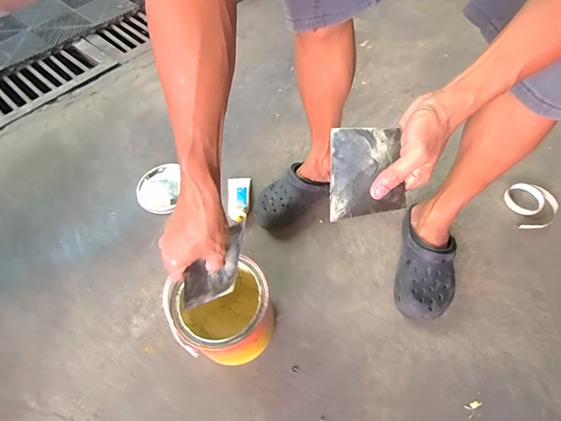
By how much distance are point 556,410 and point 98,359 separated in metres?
0.828

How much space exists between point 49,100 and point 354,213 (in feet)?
3.924

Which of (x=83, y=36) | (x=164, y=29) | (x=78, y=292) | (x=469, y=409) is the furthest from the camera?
(x=83, y=36)

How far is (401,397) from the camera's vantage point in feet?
1.909

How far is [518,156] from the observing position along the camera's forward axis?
0.483 meters

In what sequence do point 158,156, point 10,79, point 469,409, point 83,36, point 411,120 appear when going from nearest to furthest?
point 411,120
point 469,409
point 158,156
point 10,79
point 83,36

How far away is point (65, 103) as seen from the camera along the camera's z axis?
109.6cm

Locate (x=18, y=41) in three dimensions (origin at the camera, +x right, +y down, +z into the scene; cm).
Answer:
(-101.7, -65.8, 128.6)

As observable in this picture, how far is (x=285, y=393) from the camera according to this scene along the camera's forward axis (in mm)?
591

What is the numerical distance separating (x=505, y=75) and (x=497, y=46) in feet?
0.101

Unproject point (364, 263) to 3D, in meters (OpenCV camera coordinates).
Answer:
(0.186, 0.117, 0.721)

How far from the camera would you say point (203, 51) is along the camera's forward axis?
307 millimetres

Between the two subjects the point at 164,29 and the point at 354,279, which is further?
the point at 354,279

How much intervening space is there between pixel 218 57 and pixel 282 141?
617 millimetres

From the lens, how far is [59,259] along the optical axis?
0.758m

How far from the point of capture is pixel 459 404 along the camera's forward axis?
576mm

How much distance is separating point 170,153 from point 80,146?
0.922 ft

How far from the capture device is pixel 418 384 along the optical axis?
593 millimetres

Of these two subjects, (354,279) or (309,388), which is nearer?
(309,388)

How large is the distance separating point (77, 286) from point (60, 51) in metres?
1.036

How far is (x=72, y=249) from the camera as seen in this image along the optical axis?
76.7 cm

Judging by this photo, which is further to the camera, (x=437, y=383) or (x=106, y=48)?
(x=106, y=48)

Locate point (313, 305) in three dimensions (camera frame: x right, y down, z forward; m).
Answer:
(0.068, 0.196, 0.679)
